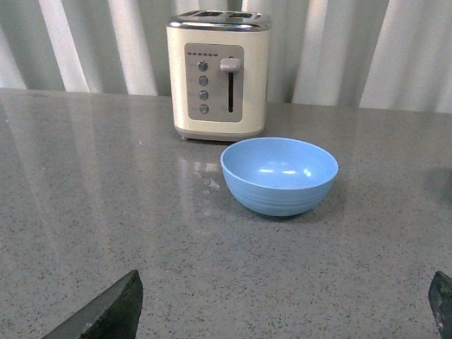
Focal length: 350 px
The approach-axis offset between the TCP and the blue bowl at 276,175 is 341 mm.
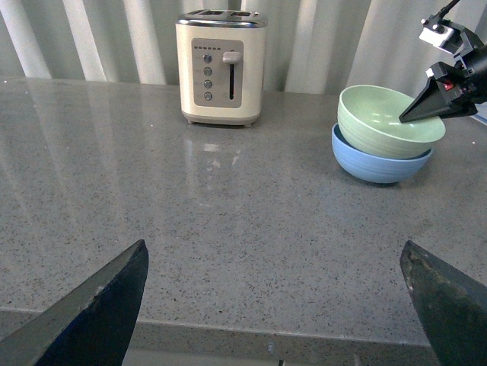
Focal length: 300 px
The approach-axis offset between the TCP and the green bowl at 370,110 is 376 mm.
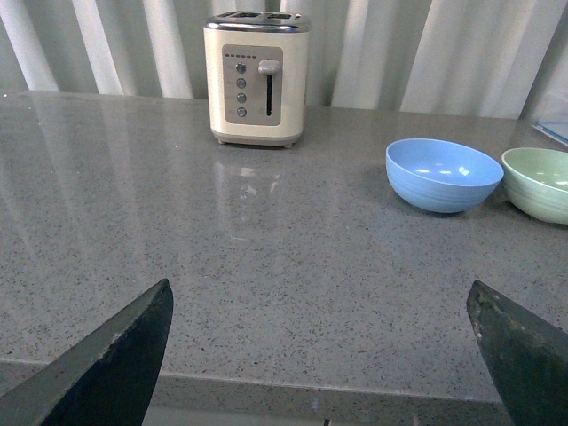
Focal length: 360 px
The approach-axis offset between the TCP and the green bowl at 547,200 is 261 mm.
